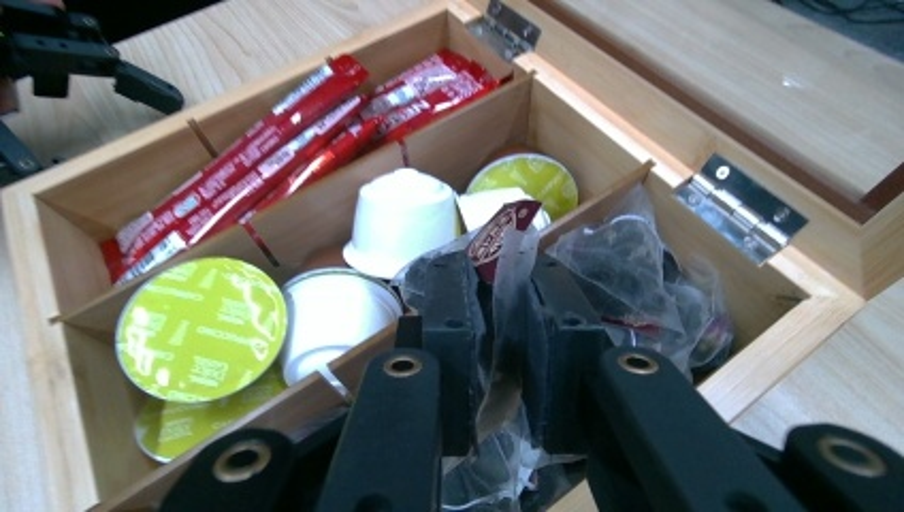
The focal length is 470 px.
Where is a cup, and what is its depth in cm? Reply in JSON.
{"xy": [406, 212], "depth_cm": 17.4}
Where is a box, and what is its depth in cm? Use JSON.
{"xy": [591, 105], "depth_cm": 19.3}
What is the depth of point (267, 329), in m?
0.16
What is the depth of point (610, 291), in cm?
15.3
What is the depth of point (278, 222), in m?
0.18
